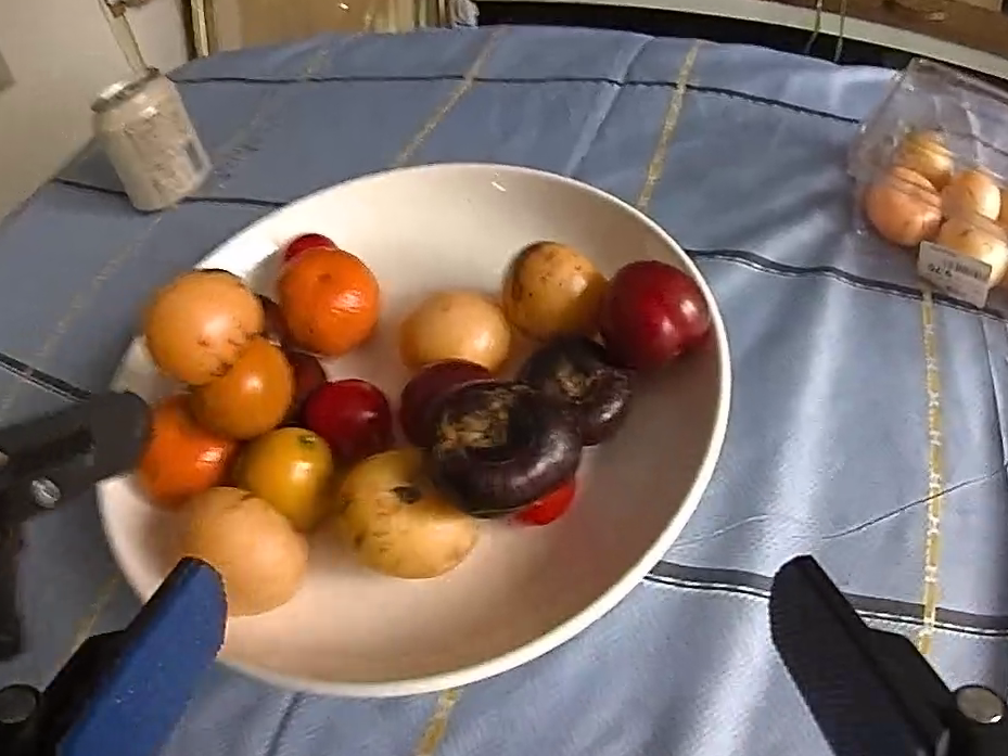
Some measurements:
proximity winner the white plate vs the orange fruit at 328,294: the white plate
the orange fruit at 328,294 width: 1.6 in
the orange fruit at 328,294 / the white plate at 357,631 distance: 5.3 in
